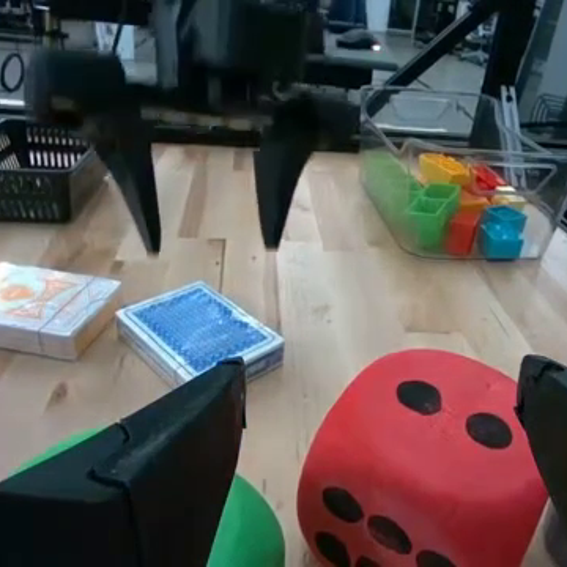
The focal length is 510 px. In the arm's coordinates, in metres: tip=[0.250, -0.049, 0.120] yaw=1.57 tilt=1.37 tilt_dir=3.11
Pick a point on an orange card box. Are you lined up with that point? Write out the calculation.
Orange card box: pixel (25, 307)
Going straight down, the gripper lands: below the image
Error right in the image ~ -0.195 m
Error up in the image ~ 0.181 m
Image right, in the arm's axes = (cos(yaw), sin(yaw)) = (cos(1.57), sin(1.57)) = (0.001, 1.000)
Image up, in the arm's axes = (-sin(yaw), cos(yaw)) = (-1.000, 0.001)
Move = error right * image right + error up * image up = -0.195 * (0.001, 1.000) + 0.181 * (-1.000, 0.001) = (-0.181, -0.195) m
Goal = tip + move = (0.250, -0.049) + (-0.181, -0.195) = (0.069, -0.244) m
Length of the move = sqrt((-0.181)**2 + (-0.195)**2) = 0.266 m
Lined up (within 0.02 m)? 0.266 >= 0.02, so no
